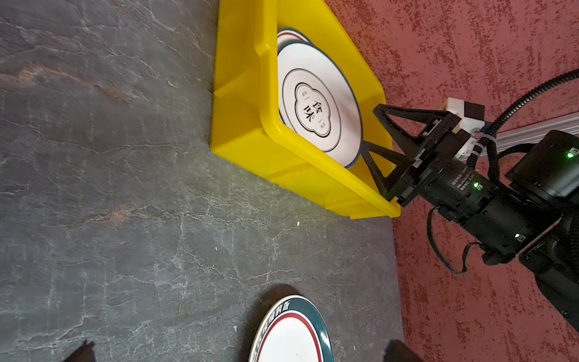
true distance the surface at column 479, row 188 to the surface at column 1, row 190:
440 millimeters
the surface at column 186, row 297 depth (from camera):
253 millimeters
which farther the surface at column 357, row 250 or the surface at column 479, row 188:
the surface at column 357, row 250
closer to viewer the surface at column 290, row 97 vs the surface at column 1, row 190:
the surface at column 1, row 190
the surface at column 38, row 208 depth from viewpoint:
171 millimeters
